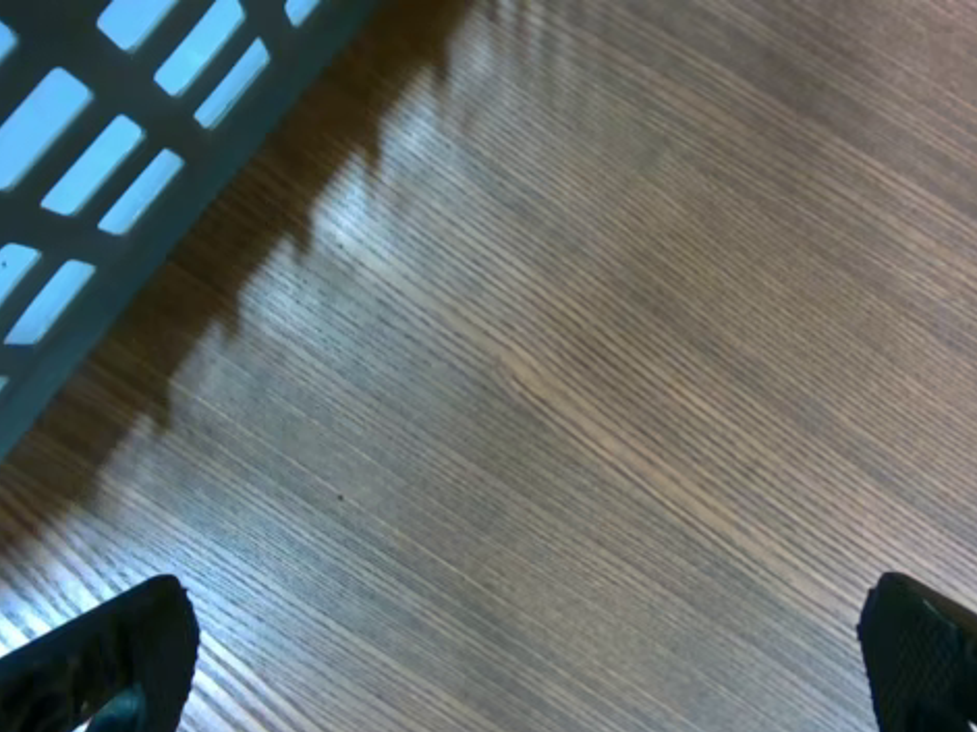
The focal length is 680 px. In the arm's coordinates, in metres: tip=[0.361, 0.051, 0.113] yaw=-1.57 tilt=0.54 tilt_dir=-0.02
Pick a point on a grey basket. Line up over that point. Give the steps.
Grey basket: pixel (71, 117)
Spot straight below the gripper: (526, 512)
Offset right in the picture ≈ -0.093 m
Offset up in the picture ≈ 0.088 m
Picture right, in the arm's axes = (cos(yaw), sin(yaw)) = (cos(-1.57), sin(-1.57)) = (0.001, -1.000)
Picture up, in the arm's axes = (-sin(yaw), cos(yaw)) = (1.000, 0.001)
Move = offset right × picture right + offset up × picture up = -0.093 × (0.001, -1.000) + 0.088 × (1.000, 0.001) = (0.088, 0.093) m
Target = tip + move = (0.361, 0.051) + (0.088, 0.093) = (0.449, 0.144) m
Distance to move = √(0.088² + 0.093²) = 0.128 m
Lined up to begin with (within 0.02 m)? 0.128 ≥ 0.02, so no
